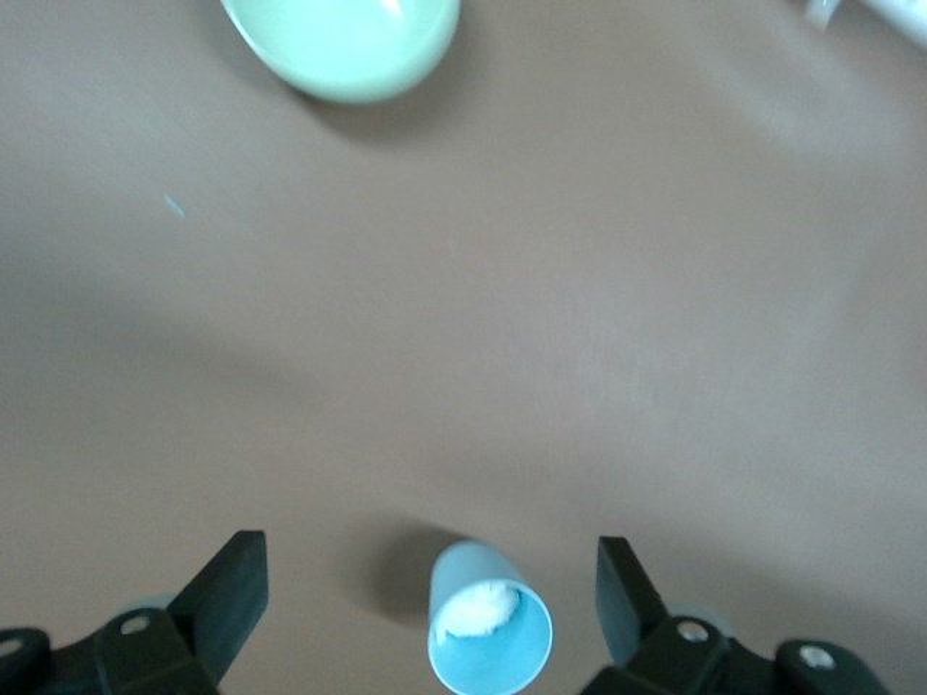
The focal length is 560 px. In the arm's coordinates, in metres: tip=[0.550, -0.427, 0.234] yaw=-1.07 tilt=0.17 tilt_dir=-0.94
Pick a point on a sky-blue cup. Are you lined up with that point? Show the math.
Sky-blue cup: pixel (494, 665)
Where the gripper would land: (398, 422)
Gap right in the picture ≈ 0.052 m
Gap up in the picture ≈ -0.142 m
Picture right, in the arm's axes = (cos(yaw), sin(yaw)) = (cos(-1.07), sin(-1.07)) = (0.480, -0.877)
Picture up, in the arm's axes = (-sin(yaw), cos(yaw)) = (0.877, 0.480)
Move = gap right × picture right + gap up × picture up = 0.052 × (0.480, -0.877) + (-0.142) × (0.877, 0.480) = (-0.100, -0.114) m
New position = tip + move = (0.550, -0.427) + (-0.100, -0.114) = (0.450, -0.541) m
Length of the move = √((-0.100)² + (-0.114)²) = 0.152 m
Lined up (within 0.02 m)? 0.152 ≥ 0.02, so no
